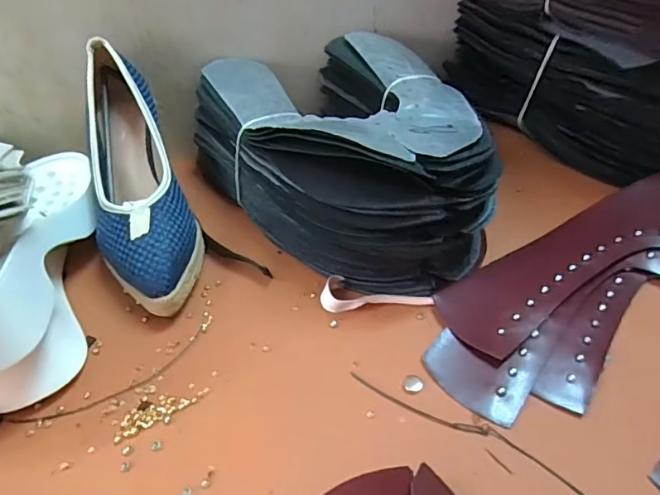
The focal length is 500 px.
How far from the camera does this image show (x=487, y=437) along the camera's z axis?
30.0 centimetres

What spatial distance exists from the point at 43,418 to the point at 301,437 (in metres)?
0.172

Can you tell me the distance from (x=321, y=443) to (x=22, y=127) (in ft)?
1.287

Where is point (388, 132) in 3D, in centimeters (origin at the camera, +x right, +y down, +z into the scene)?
(4.4, -8.6, 37.3)

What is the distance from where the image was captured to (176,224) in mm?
378

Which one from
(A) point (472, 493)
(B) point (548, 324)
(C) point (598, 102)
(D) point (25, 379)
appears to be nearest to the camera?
(A) point (472, 493)

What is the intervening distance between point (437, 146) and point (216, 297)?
0.658ft

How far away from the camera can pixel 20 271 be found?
30.4cm

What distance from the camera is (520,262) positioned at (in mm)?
389

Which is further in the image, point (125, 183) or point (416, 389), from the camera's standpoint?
point (125, 183)

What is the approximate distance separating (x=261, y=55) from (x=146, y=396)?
35.5 centimetres

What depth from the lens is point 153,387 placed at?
13.02 inches

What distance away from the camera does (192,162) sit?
0.509 metres

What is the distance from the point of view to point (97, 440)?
0.306 metres

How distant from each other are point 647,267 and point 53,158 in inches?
20.24

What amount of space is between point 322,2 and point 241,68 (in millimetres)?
118

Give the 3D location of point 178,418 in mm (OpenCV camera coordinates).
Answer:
(-98, 111, 316)

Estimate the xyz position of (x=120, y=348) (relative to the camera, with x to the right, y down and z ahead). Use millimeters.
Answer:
(-153, 74, 355)

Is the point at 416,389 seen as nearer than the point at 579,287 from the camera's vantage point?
Yes

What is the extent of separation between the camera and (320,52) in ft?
1.748

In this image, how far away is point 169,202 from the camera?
38.4cm

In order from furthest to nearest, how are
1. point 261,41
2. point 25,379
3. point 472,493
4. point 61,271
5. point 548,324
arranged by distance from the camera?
point 261,41 > point 61,271 > point 548,324 > point 25,379 > point 472,493

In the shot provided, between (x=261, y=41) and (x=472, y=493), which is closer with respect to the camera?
(x=472, y=493)
